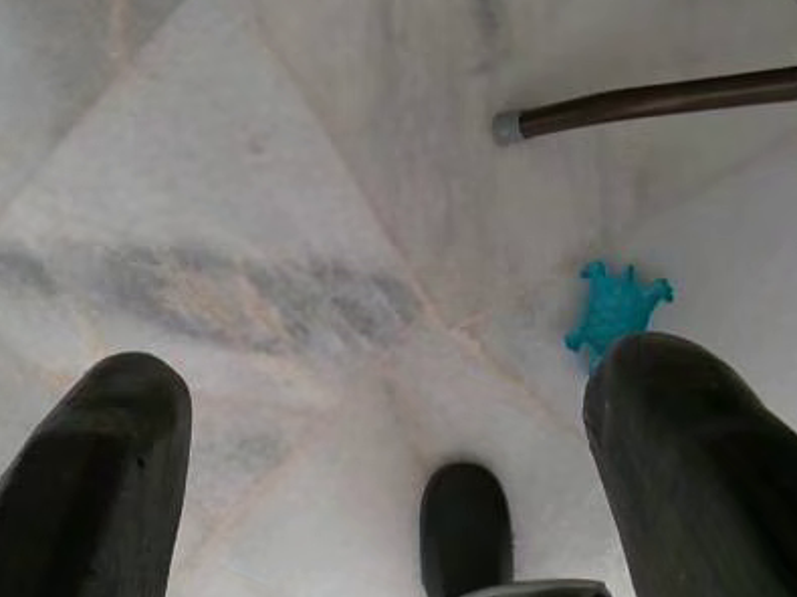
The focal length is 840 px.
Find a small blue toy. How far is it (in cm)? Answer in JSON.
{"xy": [620, 307], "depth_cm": 64.1}
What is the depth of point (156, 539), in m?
0.084
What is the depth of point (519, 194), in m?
0.665
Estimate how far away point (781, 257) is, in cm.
65.5
